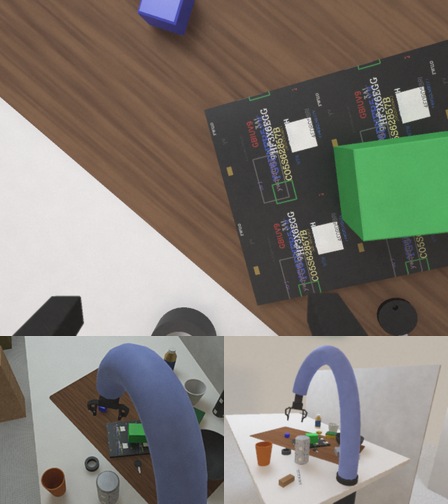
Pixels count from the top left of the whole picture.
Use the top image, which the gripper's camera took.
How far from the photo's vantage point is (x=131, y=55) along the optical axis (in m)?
0.249

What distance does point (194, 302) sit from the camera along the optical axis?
26.5cm

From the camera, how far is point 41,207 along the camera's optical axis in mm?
271

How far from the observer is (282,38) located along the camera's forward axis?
0.237m

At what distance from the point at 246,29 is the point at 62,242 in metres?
0.214

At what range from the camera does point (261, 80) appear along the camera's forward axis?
241 mm

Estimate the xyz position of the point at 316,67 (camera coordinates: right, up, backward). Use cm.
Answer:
(6.4, 6.9, -23.6)

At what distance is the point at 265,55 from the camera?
0.785 feet

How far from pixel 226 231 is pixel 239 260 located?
24mm

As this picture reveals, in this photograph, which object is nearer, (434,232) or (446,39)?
(434,232)

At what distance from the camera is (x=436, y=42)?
8.55 inches

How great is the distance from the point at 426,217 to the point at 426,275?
3.52 inches

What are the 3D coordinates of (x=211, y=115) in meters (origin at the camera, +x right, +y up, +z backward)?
(-0.009, 0.037, -0.237)

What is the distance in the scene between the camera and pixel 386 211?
180 mm

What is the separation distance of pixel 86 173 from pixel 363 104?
0.207 metres

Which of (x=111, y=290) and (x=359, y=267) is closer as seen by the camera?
(x=359, y=267)

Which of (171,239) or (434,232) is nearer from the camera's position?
(434,232)
